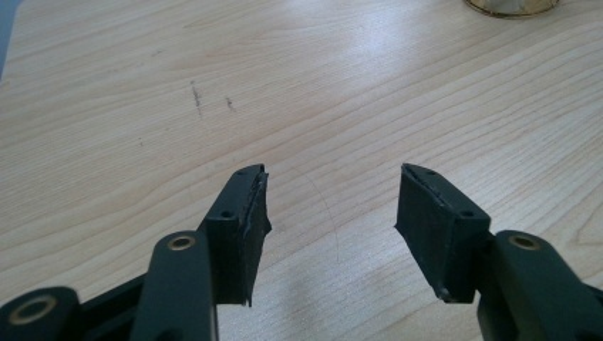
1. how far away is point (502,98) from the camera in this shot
0.187 metres.
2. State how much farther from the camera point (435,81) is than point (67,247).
0.036 metres.
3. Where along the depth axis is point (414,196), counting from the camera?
0.092 metres.
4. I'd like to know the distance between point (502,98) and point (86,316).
0.221 metres.
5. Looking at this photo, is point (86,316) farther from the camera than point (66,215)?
No.
